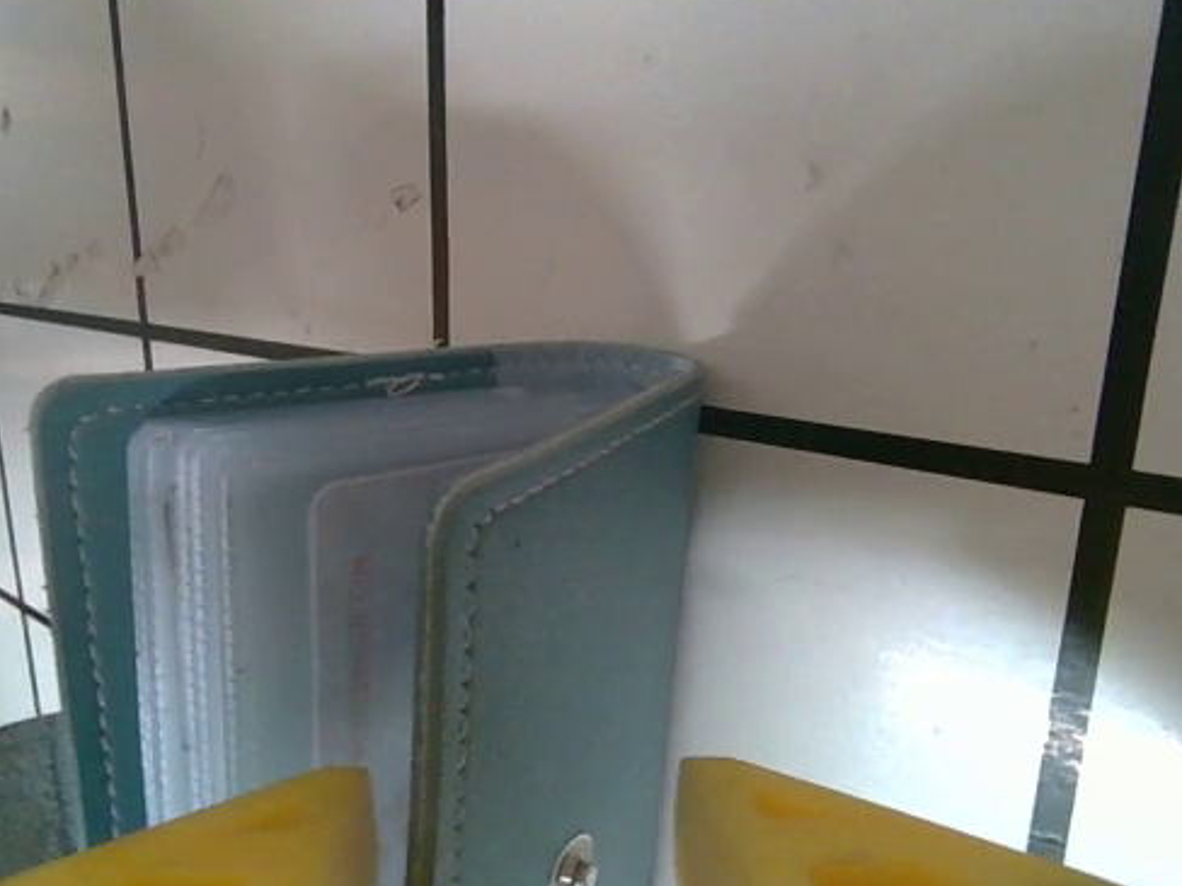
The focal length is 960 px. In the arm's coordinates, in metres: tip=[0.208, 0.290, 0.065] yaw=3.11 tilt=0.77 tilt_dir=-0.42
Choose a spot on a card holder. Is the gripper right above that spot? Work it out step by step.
Card holder: at (565, 671)
Where the gripper would land: (781, 647)
Offset right in the image: about -0.007 m
Offset up in the image: about 0.007 m (measured parallel to the ground, though from here the point appears below the landing spot)
Image right, in the arm's axes = (cos(yaw), sin(yaw)) = (cos(3.11), sin(3.11)) = (-1.000, 0.032)
Image up, in the arm's axes = (-sin(yaw), cos(yaw)) = (-0.032, -1.000)
Move = offset right * image right + offset up * image up = -0.007 * (-1.000, 0.032) + 0.007 * (-0.032, -1.000) = (0.007, -0.007) m
Goal = tip + move = (0.208, 0.290) + (0.007, -0.007) = (0.215, 0.283) m
Length of the move = sqrt(0.007^2 + (-0.007)^2) = 0.010 m
Lined up (within 0.02 m)? 0.010 < 0.02, so yes
